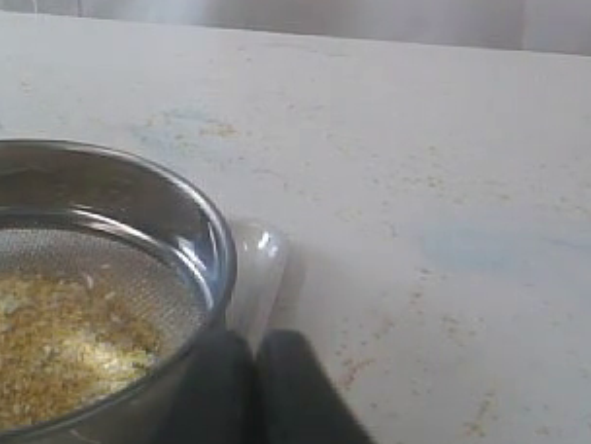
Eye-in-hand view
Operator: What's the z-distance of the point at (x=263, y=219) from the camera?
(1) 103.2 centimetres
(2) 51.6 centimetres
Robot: (2) 51.6 centimetres
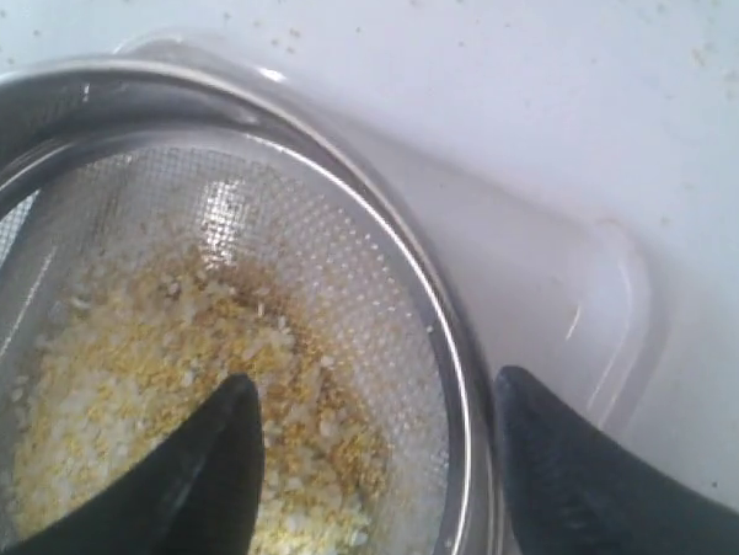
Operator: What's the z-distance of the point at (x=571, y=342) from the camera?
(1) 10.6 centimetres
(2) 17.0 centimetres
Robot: (2) 17.0 centimetres
